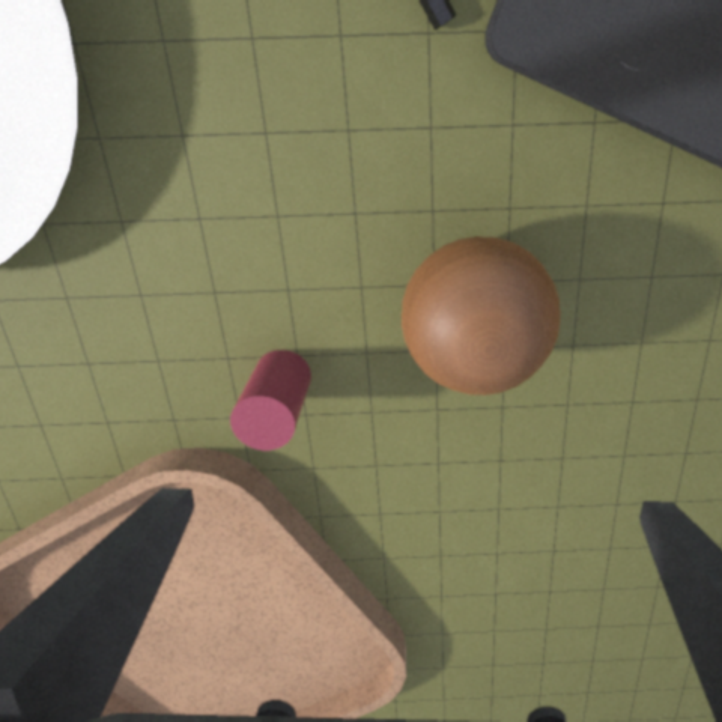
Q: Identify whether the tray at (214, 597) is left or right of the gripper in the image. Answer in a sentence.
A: Aligning the TCP with the tray at (214, 597) requires a shift to the left.
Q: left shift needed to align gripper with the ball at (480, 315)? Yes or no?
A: No
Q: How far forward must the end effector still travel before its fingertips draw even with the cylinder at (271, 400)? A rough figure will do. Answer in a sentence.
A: The along-axis distance from the fingertips to the cylinder at (271, 400) works out to 10 cm.
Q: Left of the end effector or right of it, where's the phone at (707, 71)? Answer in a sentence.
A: To center on the phone at (707, 71), the arm must translate right.
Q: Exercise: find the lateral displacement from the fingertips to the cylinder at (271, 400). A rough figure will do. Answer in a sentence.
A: To be in line with the cylinder at (271, 400), the fingertips should slide 6 cm to the left.
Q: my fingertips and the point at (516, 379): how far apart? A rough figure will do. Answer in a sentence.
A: The point at (516, 379) lies roughly 10 cm from the fingertips.
